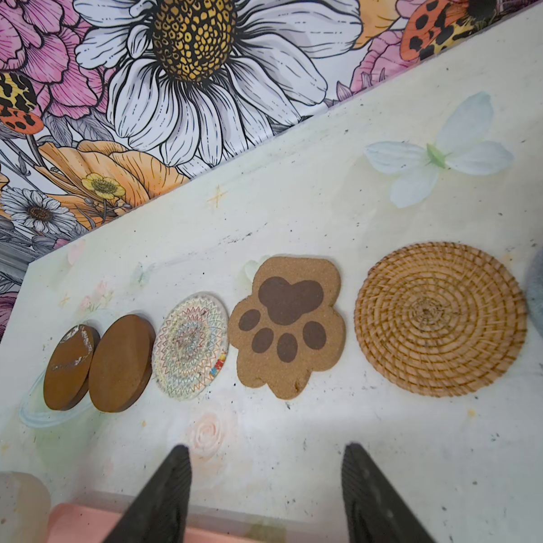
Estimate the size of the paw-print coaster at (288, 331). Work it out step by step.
True size ≈ 12.3 cm
Edge pixels: (286, 257), (286, 399)
Apparent size = 399 - 257 = 142 px
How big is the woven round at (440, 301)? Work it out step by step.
True size ≈ 10.4 cm
Edge pixels: (440, 242), (440, 396)
Apparent size = 396 - 242 = 154 px
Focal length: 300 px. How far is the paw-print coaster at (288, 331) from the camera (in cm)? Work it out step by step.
Depth = focal length · true size / apparent size = 300 · 12.3 / 142 = 26.0 cm
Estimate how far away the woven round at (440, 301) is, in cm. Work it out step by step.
Depth = focal length · true size / apparent size = 300 · 10.4 / 154 = 20.3 cm
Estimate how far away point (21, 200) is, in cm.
53.9
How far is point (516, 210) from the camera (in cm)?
21.7
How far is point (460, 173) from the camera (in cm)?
24.7
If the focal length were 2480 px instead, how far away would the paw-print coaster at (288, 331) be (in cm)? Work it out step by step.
Depth = focal length · true size / apparent size = 2480 · 12.3 / 142 = 214.8 cm
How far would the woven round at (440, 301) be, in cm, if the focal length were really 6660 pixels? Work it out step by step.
Depth = focal length · true size / apparent size = 6660 · 10.4 / 154 = 449.8 cm
